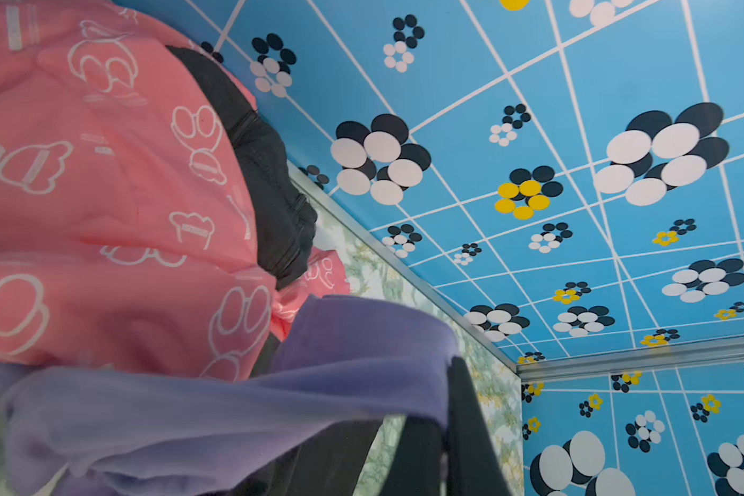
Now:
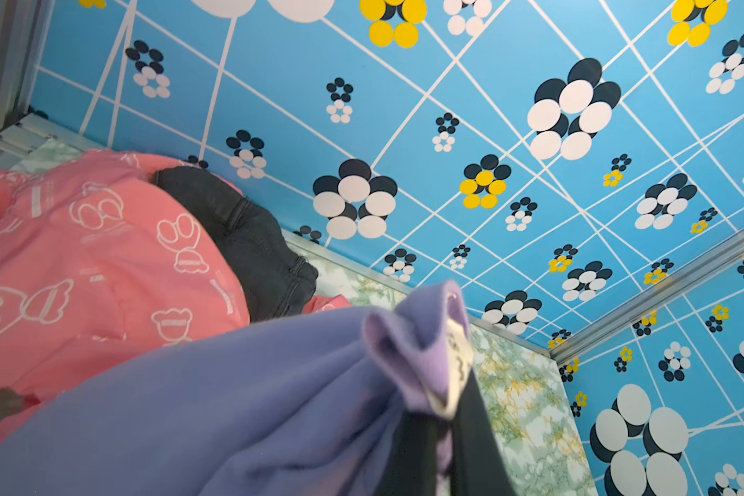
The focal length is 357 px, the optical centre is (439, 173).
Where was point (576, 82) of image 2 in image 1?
[684, 125]
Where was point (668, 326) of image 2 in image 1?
[649, 393]
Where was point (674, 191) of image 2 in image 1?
[721, 273]
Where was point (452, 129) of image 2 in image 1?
[519, 124]
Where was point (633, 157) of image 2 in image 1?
[699, 225]
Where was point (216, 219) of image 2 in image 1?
hidden
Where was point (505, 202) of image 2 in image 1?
[539, 220]
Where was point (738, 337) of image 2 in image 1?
[721, 437]
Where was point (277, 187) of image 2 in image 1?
[296, 114]
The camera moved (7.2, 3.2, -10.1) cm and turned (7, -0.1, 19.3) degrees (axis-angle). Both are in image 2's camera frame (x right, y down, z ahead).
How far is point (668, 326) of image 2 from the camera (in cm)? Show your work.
Same point in image 1: (649, 393)
Lens distortion: small, but non-square pixels can throw off triangulation
Depth by eye: about 85.6 cm
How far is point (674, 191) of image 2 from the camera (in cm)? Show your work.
Same point in image 1: (721, 273)
Lens distortion: small
Without the rotation = (721, 273) rotated by (-7, 0.1, -19.3) degrees = (754, 217)
Disparity in x = 754 - 674 = 80 px
Pixels from centre = 754 - 439 = 315 px
Depth = (focal length * move right - pixels from centre * move ahead) / disparity = (357 * 7.2 - 315 * (-10.1)) / 80 = (2570.4 - (-3181.5)) / 80 = 5751.9 / 80 = 71.9 cm
